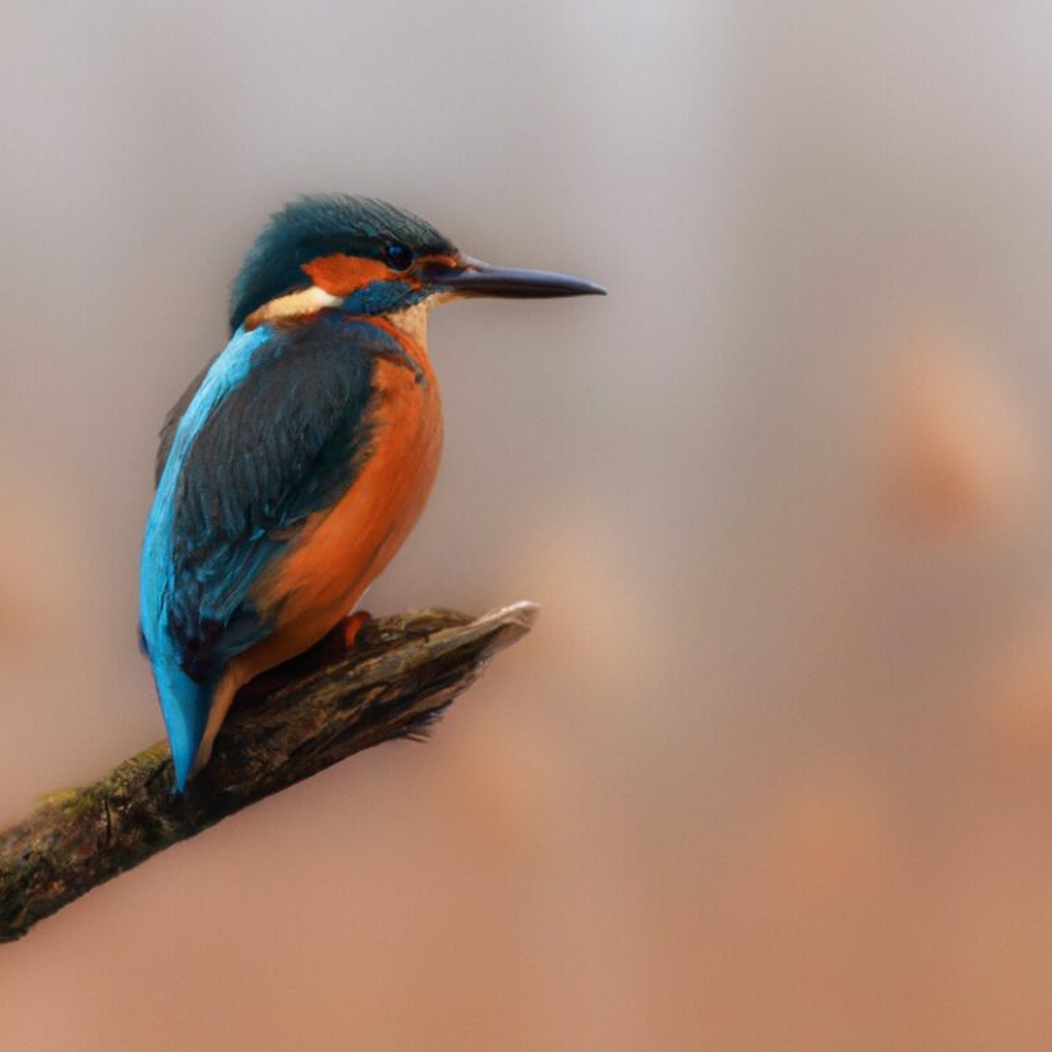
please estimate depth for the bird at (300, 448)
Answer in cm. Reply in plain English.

37.1 centimeters.

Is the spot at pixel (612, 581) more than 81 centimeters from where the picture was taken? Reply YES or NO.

NO

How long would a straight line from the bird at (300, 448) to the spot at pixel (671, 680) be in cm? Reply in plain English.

Looks like 10.4 centimeters.

